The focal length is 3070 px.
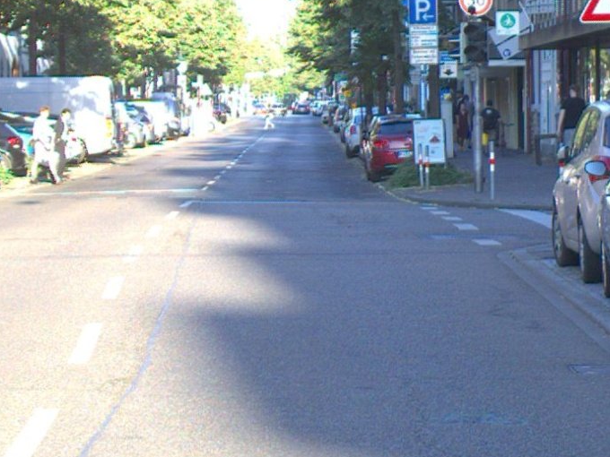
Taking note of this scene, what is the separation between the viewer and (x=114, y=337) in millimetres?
20562

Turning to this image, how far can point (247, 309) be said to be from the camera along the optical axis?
23520 millimetres

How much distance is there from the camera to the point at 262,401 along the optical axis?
54.1 ft

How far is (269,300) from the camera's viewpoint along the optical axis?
972 inches

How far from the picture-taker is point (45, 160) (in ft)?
229

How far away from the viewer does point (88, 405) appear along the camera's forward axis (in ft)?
52.9

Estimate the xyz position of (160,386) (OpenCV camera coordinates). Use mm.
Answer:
(-815, 884, 17292)

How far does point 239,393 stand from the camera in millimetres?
16988

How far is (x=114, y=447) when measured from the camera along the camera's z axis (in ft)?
47.0

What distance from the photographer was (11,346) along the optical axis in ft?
64.8
